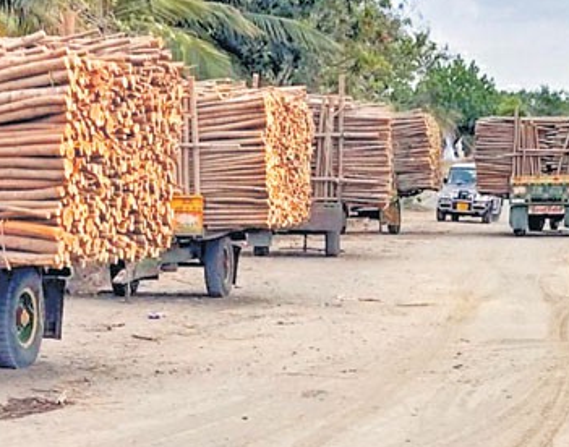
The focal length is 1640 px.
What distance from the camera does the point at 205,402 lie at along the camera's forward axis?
13.2 m

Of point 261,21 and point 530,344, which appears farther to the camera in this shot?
point 261,21

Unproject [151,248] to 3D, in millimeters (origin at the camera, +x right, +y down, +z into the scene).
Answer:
(-1285, 243, 15795)

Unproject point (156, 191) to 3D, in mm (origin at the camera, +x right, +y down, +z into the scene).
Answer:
(-1239, -305, 15803)

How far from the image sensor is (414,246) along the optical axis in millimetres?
36799

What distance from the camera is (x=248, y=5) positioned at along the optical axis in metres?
42.9

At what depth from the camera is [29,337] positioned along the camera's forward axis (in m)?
15.2

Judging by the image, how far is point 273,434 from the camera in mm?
11540

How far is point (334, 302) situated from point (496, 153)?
21.4m

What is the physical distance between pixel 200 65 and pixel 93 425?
2510cm

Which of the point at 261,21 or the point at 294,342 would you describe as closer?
the point at 294,342

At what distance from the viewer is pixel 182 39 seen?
115 feet

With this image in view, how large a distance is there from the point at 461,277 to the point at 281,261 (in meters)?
4.99

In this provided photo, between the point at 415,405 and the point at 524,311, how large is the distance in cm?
859

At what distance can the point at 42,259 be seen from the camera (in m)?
13.5

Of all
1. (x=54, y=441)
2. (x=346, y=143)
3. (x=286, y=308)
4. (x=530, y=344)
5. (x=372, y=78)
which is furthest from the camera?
(x=372, y=78)

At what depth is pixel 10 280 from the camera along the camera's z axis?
48.0 ft

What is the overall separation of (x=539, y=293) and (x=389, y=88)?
3719cm

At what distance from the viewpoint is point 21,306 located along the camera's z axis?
15.1m

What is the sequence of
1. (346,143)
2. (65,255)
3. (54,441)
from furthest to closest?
(346,143), (65,255), (54,441)

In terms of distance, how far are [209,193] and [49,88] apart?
9.54 meters

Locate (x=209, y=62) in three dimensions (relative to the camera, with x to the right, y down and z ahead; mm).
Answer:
(-1667, -3611, 36519)

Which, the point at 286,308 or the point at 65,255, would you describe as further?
the point at 286,308
